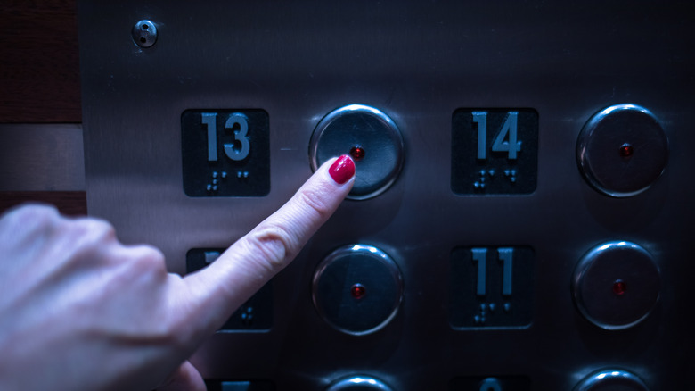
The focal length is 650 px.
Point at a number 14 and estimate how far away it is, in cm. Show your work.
Location: (500, 137)
Opposite edges: (473, 121), (520, 146)
Apparent size = √((520 - 473)² + (146 - 121)²) = 53 px
Real size ≈ 2.1 cm
Distance = focal length · real size / apparent size = 650 · 2.1 / 53 = 25.8 cm
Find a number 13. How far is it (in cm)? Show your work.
Location: (238, 136)
Opposite edges: (203, 112), (248, 155)
Apparent size = √((248 - 203)² + (155 - 112)²) = 62 px
Real size ≈ 2.4 cm
Distance = focal length · real size / apparent size = 650 · 2.4 / 62 = 25.2 cm
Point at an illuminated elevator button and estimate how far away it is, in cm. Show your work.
Location: (622, 150)
Opposite edges: (595, 188), (650, 112)
Apparent size = √((650 - 595)² + (188 - 112)²) = 94 px
Real size ≈ 3.8 cm
Distance = focal length · real size / apparent size = 650 · 3.8 / 94 = 26.3 cm
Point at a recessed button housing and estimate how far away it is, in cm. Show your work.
Location: (361, 146)
Opposite edges: (324, 117), (396, 177)
Apparent size = √((396 - 324)² + (177 - 117)²) = 94 px
Real size ≈ 3.7 cm
Distance = focal length · real size / apparent size = 650 · 3.7 / 94 = 25.6 cm
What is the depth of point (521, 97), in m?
0.26
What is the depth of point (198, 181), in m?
0.26
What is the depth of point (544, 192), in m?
0.26
